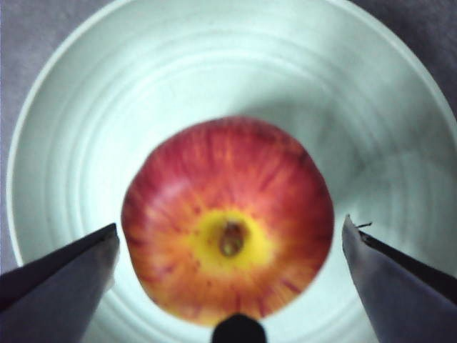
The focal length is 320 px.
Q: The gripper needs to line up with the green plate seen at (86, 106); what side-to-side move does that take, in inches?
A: Around 3in to the left.
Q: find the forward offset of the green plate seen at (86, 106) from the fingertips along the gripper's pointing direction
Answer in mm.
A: 37mm.
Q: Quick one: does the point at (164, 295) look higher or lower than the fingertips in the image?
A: In the image, the point at (164, 295) appears lower than the fingertips.
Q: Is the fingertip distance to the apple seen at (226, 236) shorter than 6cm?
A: Yes
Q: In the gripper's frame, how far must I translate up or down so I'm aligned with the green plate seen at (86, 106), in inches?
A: Go 2in up.
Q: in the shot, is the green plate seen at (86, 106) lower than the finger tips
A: No.
